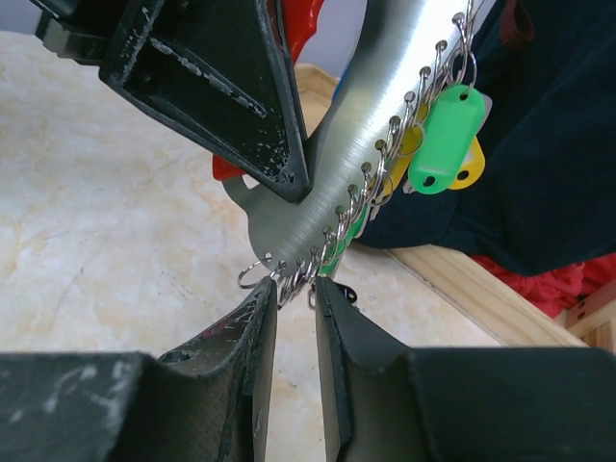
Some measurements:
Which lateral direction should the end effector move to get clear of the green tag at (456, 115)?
left

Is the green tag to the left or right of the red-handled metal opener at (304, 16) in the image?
right

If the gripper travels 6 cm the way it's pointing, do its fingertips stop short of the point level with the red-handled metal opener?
yes

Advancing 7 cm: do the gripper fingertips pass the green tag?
yes

